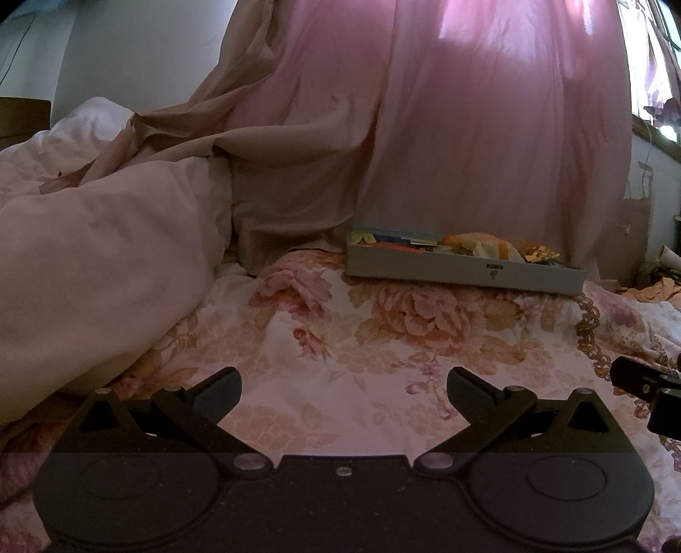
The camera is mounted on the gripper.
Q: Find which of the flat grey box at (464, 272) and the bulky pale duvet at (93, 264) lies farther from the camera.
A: The flat grey box is deeper.
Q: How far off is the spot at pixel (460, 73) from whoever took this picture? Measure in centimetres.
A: Depth: 55.9 centimetres.
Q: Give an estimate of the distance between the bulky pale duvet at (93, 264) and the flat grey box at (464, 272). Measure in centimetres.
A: Somewhere around 37.4 centimetres.
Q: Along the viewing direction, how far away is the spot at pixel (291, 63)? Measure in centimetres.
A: About 49.3 centimetres from the camera.
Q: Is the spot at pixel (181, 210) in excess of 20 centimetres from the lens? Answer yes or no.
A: Yes
